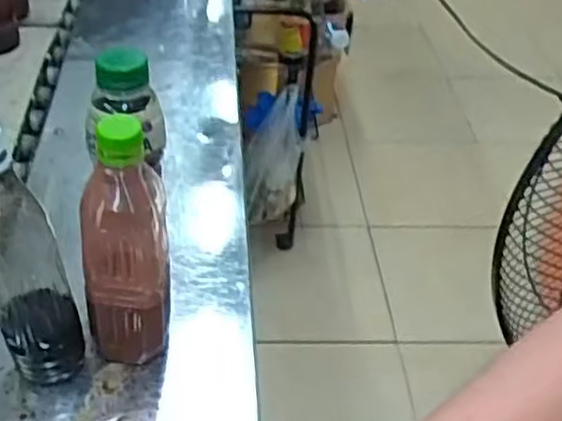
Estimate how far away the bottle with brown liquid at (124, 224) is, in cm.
53.7
